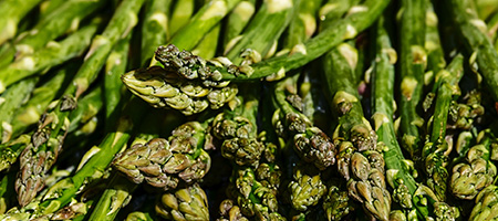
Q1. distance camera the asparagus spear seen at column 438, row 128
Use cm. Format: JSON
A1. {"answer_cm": 45.2}

